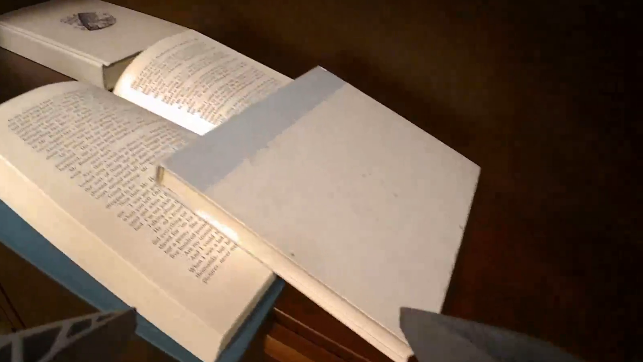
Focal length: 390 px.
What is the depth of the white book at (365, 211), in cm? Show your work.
Actual size: about 19.6 cm
Endpoints: (236, 116), (450, 274)
Apparent size = sqrt((450 - 236)^2 + (274 - 116)^2) = 266 px
Depth = focal length * actual size / apparent size = 390 * 19.6 / 266 = 28.7 cm
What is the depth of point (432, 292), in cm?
24.4
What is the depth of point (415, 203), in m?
0.299
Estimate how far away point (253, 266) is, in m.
0.245
